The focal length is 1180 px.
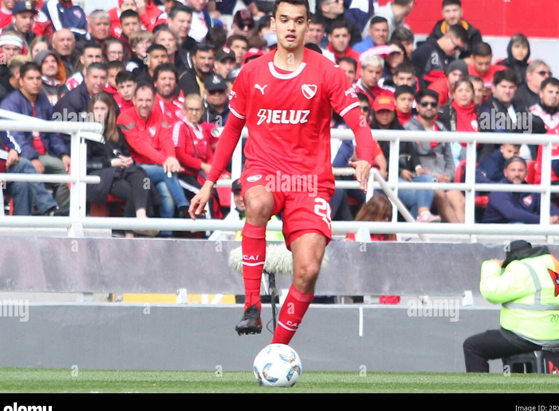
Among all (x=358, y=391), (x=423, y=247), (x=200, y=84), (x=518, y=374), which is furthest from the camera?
(x=200, y=84)

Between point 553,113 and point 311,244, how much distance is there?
25.6ft

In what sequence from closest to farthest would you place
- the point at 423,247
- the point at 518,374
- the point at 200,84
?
the point at 518,374
the point at 423,247
the point at 200,84

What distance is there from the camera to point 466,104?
13886mm

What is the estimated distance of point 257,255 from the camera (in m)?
7.53

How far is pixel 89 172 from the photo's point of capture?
11.9 m

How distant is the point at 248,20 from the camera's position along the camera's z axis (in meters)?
15.3

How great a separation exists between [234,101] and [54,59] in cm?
579

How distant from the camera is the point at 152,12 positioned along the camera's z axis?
14847mm

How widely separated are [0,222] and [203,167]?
2100 mm

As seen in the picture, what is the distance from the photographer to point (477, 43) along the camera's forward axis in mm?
15414

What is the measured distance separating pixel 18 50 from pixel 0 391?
299 inches

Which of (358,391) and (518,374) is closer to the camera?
(358,391)

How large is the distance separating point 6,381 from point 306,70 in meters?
2.70

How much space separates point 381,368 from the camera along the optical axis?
11.1m

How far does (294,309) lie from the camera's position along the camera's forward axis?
292 inches

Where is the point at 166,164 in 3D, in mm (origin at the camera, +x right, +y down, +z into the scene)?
(-1086, -394, 11371)

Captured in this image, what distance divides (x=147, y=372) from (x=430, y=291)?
350 cm

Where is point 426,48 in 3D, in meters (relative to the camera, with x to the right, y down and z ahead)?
(1.89, -2.01, 15.14)

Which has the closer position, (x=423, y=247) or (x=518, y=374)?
(x=518, y=374)

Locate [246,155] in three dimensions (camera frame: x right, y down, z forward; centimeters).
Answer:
(-22, -32, 766)

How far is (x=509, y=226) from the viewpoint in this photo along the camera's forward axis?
38.4 ft

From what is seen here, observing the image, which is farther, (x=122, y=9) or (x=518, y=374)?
(x=122, y=9)
